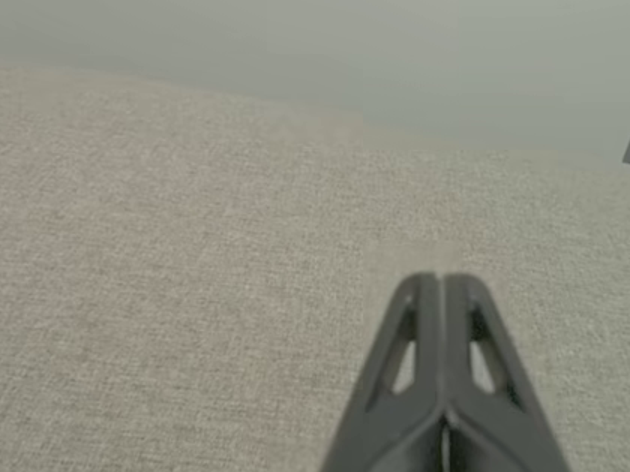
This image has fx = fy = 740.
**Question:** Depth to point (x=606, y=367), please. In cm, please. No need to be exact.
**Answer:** 27 cm

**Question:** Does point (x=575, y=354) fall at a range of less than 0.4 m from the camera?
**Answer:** yes

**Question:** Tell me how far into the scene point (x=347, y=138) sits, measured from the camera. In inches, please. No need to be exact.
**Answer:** 17 in

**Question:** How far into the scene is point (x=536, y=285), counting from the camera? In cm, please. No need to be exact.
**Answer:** 31 cm

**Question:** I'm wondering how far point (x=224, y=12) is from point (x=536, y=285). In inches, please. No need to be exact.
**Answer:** 20 in

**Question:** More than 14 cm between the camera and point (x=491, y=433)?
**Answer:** no

